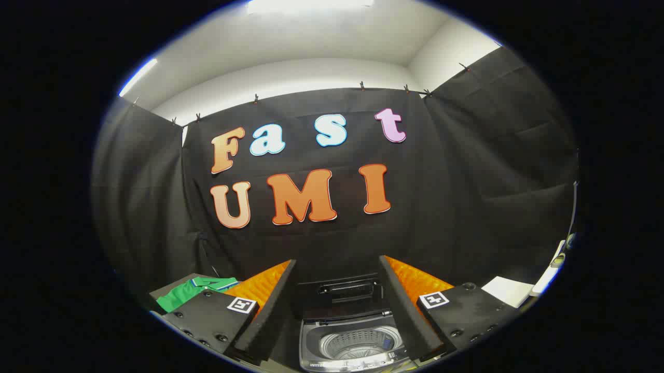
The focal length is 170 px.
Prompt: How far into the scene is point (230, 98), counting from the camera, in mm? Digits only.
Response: 1137

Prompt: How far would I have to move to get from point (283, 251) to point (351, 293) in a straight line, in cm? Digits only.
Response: 63.6

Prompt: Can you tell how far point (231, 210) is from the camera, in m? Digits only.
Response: 1.002

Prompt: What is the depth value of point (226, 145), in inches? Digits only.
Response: 40.4

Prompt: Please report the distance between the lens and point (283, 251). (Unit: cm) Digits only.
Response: 99.0

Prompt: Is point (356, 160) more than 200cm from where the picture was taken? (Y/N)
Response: N

